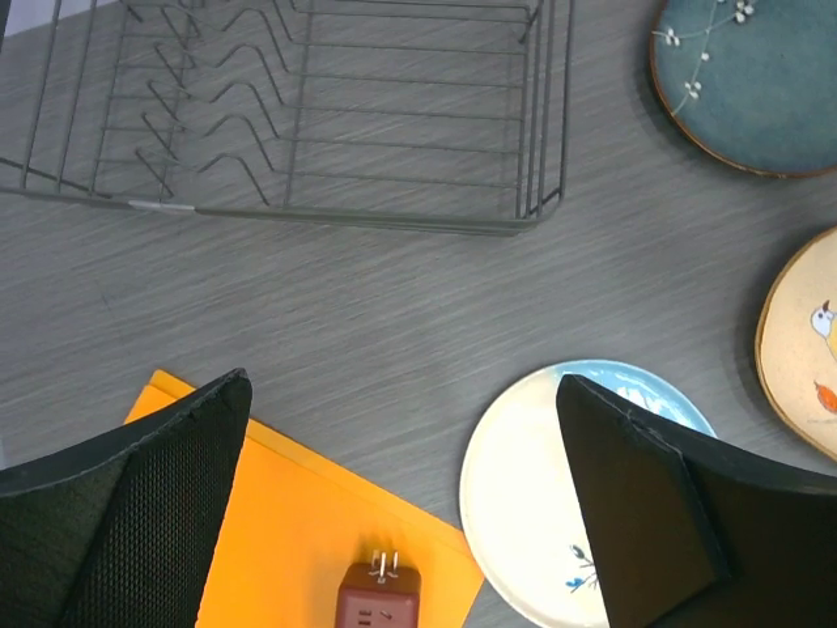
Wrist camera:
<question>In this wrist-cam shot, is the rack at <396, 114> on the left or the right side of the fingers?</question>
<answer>left</answer>
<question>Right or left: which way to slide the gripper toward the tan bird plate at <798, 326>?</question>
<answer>right</answer>
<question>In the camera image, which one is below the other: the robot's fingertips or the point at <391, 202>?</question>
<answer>the robot's fingertips</answer>
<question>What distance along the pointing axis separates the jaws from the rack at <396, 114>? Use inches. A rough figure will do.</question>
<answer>14 in</answer>
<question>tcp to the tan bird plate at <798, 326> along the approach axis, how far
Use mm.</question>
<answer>168 mm</answer>
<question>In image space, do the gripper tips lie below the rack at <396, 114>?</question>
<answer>yes</answer>
